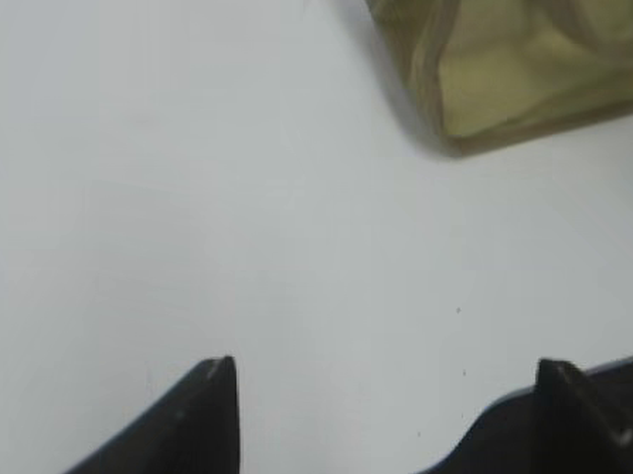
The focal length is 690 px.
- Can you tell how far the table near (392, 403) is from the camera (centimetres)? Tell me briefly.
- The range from the camera to the table near (392, 403) is 36.8 centimetres.
